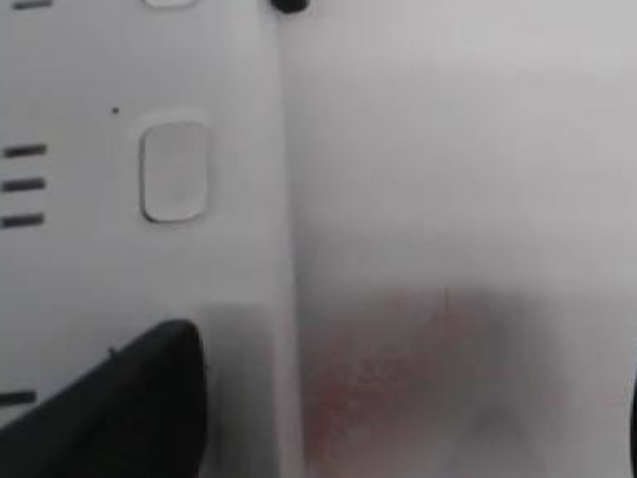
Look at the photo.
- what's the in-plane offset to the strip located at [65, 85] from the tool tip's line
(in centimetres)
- Left: 6.2 centimetres, then up: 4.2 centimetres.
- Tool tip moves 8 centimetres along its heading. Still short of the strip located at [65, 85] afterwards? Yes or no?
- No.
